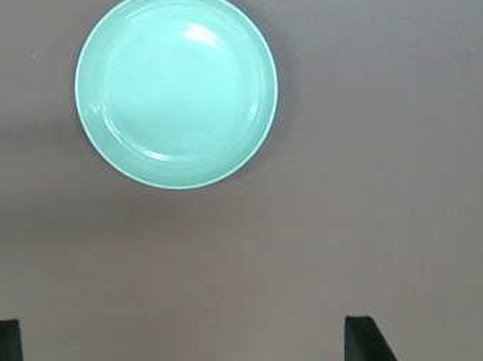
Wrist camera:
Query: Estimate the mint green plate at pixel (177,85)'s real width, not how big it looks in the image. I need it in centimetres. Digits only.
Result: 19.8
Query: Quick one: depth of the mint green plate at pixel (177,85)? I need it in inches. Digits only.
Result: 21.8
